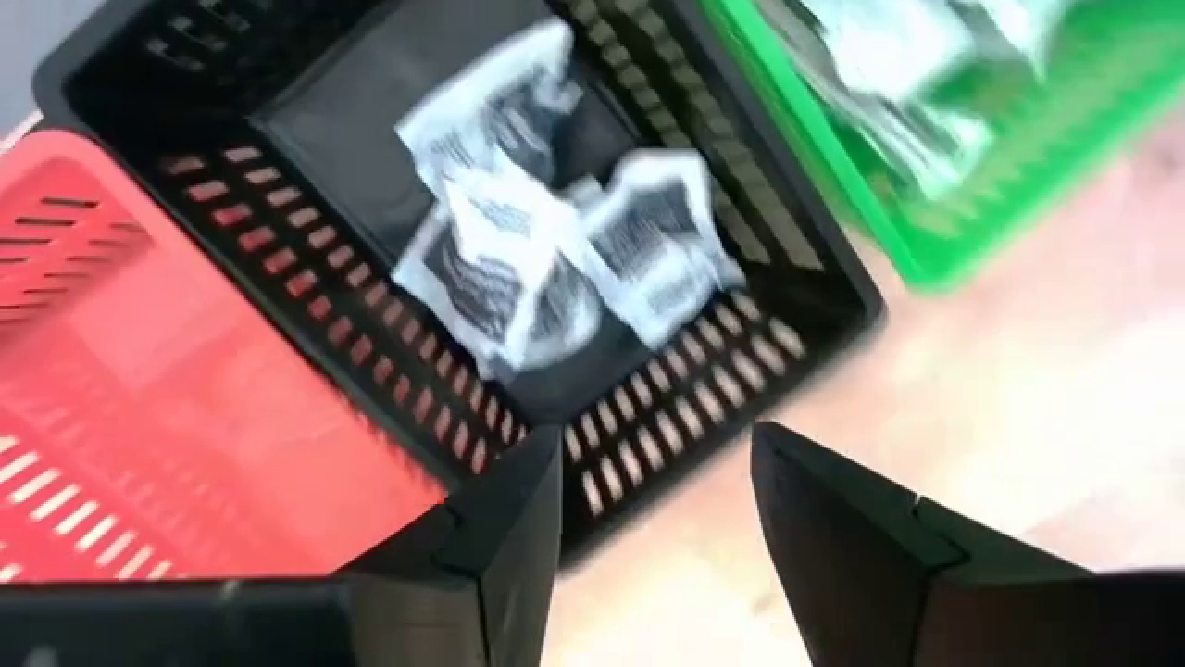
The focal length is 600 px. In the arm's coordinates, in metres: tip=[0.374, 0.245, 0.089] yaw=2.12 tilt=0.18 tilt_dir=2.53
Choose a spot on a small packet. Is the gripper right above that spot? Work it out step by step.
Small packet: at (652, 258)
Where the gripper would land: (588, 332)
Error right in the image ≈ 0.019 m
Error up in the image ≈ 0.022 m
Image right, in the arm's axes = (cos(yaw), sin(yaw)) = (cos(2.12), sin(2.12)) = (-0.522, 0.853)
Image up, in the arm's axes = (-sin(yaw), cos(yaw)) = (-0.853, -0.522)
Move = error right * image right + error up * image up = 0.019 * (-0.522, 0.853) + 0.022 * (-0.853, -0.522) = (-0.029, 0.005) m
Target = tip + move = (0.374, 0.245) + (-0.029, 0.005) = (0.345, 0.250) m
Length of the move = sqrt((-0.029)^2 + 0.005^2) = 0.029 m
Lined up (within 0.02 m)? 0.029 >= 0.02, so no
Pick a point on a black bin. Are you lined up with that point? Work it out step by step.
Black bin: at (171, 75)
Where the gripper would land: (588, 332)
Error right in the image ≈ -0.093 m
Error up in the image ≈ 0.069 m
Image right, in the arm's axes = (cos(yaw), sin(yaw)) = (cos(2.12), sin(2.12)) = (-0.522, 0.853)
Image up, in the arm's axes = (-sin(yaw), cos(yaw)) = (-0.853, -0.522)
Move = error right * image right + error up * image up = -0.093 * (-0.522, 0.853) + 0.069 * (-0.853, -0.522) = (-0.010, -0.115) m
Target = tip + move = (0.374, 0.245) + (-0.010, -0.115) = (0.364, 0.130) m
Length of the move = sqrt((-0.010)^2 + (-0.115)^2) = 0.115 m
Lined up (within 0.02 m)? 0.115 >= 0.02, so no
